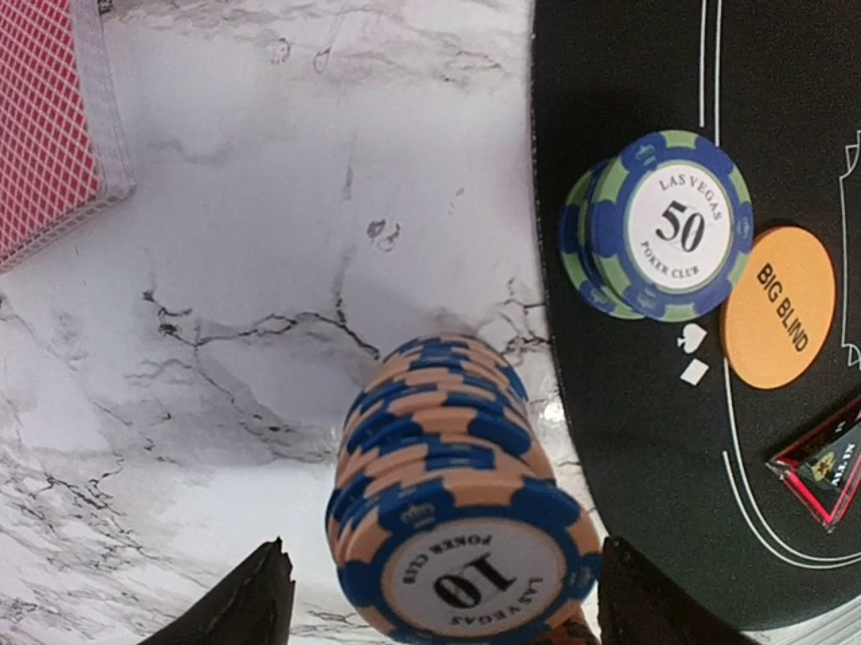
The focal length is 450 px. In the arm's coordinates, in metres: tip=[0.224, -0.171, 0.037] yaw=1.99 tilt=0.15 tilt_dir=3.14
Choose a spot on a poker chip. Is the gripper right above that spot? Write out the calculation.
Poker chip: pixel (670, 214)
Where the gripper would land: (436, 491)
Offset right in the image ≈ 0.048 m
Offset up in the image ≈ 0.076 m
Image right, in the arm's axes = (cos(yaw), sin(yaw)) = (cos(1.99), sin(1.99)) = (-0.407, 0.913)
Image up, in the arm's axes = (-sin(yaw), cos(yaw)) = (-0.913, -0.407)
Move = offset right * image right + offset up * image up = 0.048 * (-0.407, 0.913) + 0.076 * (-0.913, -0.407) = (-0.089, 0.013) m
Target = tip + move = (0.224, -0.171) + (-0.089, 0.013) = (0.135, -0.158) m
Length of the move = sqrt((-0.089)^2 + 0.013^2) = 0.090 m
Lined up (within 0.02 m)? 0.090 >= 0.02, so no
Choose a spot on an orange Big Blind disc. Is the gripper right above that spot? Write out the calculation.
Orange Big Blind disc: pixel (778, 312)
Where the gripper would land: (436, 491)
Offset right in the image ≈ 0.100 m
Offset up in the image ≈ 0.051 m
Image right, in the arm's axes = (cos(yaw), sin(yaw)) = (cos(1.99), sin(1.99)) = (-0.407, 0.913)
Image up, in the arm's axes = (-sin(yaw), cos(yaw)) = (-0.913, -0.407)
Move = offset right * image right + offset up * image up = 0.100 * (-0.407, 0.913) + 0.051 * (-0.913, -0.407) = (-0.087, 0.071) m
Target = tip + move = (0.224, -0.171) + (-0.087, 0.071) = (0.137, -0.100) m
Length of the move = sqrt((-0.087)^2 + 0.071^2) = 0.112 m
Lined up (within 0.02 m)? 0.112 >= 0.02, so no
